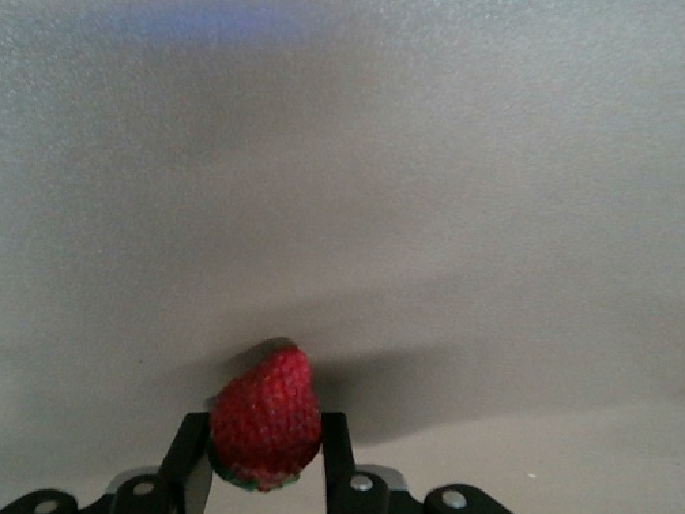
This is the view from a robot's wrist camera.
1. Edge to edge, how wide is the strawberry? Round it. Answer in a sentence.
The strawberry has a width of 3 cm.
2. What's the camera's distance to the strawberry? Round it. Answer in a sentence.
The distance between the camera and the strawberry comes out to 14 cm.
